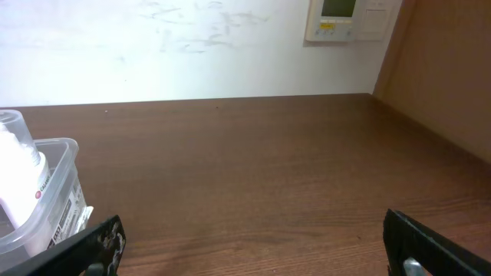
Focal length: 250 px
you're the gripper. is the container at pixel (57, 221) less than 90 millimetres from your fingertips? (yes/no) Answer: No.
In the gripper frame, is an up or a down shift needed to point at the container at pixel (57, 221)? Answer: Down.
